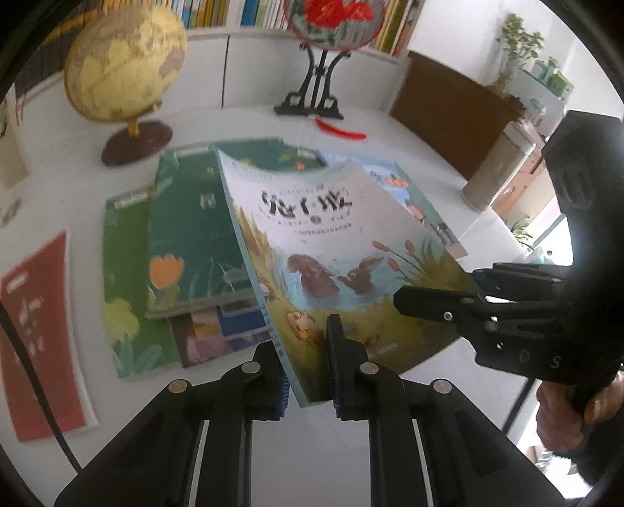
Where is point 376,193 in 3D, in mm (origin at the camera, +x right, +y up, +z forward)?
(65, 65, 222)

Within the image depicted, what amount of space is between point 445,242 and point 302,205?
0.718 feet

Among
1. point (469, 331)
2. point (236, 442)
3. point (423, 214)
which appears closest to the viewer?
point (236, 442)

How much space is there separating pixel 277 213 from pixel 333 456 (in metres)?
0.20

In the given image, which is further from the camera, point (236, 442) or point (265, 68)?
point (265, 68)

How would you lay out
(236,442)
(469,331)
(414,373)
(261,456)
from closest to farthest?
(236,442)
(469,331)
(261,456)
(414,373)

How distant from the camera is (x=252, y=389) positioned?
72mm

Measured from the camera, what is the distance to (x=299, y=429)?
150 mm

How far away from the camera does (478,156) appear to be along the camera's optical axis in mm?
433

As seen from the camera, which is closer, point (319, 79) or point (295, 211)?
point (295, 211)

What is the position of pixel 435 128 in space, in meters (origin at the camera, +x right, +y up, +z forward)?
(0.342, 0.358, 0.516)

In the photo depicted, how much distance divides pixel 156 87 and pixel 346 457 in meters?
0.45

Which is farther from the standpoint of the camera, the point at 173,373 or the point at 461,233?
the point at 461,233

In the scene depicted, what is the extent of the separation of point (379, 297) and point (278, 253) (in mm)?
77

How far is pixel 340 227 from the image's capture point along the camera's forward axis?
19.7 centimetres

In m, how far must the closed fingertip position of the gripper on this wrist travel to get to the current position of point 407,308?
0.06

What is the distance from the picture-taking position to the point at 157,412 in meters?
0.05

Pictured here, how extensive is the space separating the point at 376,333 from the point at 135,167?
37.8 centimetres

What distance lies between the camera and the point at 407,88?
54.1cm

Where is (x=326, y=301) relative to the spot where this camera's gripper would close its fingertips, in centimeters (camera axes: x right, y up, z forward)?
(1.1, 0.8, 2.1)

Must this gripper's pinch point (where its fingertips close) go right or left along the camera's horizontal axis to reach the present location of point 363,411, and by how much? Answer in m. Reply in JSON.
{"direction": "right", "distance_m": 0.018}

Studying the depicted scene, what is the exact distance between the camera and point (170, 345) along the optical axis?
15.8 centimetres

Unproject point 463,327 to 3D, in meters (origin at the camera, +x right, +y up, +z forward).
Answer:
(0.075, -0.033, 0.096)

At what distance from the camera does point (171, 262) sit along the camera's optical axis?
0.564 feet

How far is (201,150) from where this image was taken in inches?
10.10

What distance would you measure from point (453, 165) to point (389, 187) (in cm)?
34.0

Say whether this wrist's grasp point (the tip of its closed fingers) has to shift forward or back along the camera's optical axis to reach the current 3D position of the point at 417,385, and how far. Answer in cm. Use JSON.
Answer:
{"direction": "back", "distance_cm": 6.0}
